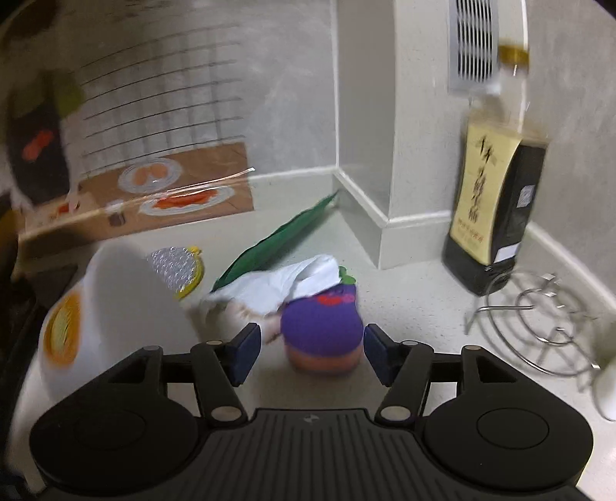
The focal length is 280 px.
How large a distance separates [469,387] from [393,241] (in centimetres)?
27.2

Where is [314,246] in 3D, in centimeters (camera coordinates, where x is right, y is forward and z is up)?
(0.2, 37.9, 2.1)

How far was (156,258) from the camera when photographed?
361 mm

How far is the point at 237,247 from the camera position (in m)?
0.382

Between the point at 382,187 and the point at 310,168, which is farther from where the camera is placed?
the point at 310,168

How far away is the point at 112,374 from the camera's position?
0.065 meters

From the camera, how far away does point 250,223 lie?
0.430m

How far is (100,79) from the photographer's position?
0.284 m

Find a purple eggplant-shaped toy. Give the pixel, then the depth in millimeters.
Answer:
[322,326], 231 millimeters

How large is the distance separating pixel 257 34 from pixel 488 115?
13.01 inches

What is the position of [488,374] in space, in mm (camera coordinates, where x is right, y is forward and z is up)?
(55, 74, -35)

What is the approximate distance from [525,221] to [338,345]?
236mm

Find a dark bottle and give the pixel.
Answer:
(497, 200)

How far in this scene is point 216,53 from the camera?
0.323 metres

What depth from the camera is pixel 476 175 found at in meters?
0.239

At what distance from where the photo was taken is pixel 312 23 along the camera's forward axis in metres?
0.320

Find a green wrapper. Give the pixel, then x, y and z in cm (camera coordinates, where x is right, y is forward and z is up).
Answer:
(281, 239), at (-3.8, 34.8, 2.7)

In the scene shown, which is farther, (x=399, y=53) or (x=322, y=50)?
(x=322, y=50)

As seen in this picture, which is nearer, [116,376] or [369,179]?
[116,376]

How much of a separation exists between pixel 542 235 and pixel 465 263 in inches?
4.95

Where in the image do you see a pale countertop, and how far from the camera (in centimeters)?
(416, 308), 28.6 centimeters
